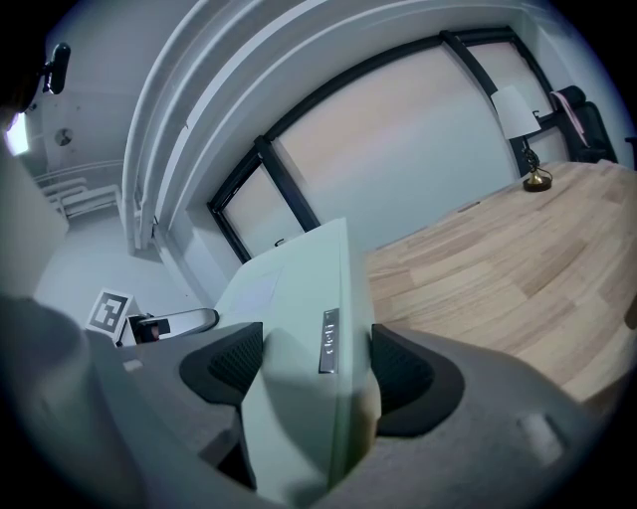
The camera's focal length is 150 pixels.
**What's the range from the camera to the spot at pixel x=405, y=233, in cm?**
about 92.2 centimetres

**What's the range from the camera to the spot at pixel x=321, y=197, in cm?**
about 101.5 centimetres

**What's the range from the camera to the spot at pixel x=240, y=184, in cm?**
about 111.9 centimetres

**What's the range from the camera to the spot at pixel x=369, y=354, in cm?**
about 8.0 centimetres

